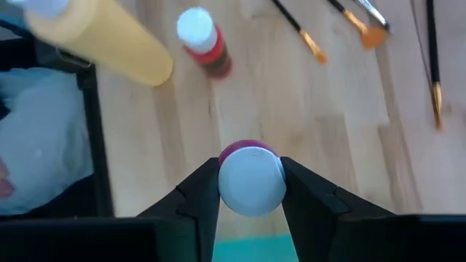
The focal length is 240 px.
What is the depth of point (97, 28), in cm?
15.5
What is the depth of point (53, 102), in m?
0.30
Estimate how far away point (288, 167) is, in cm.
9.3
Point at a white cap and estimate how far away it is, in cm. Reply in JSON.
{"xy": [196, 30], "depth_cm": 17.1}
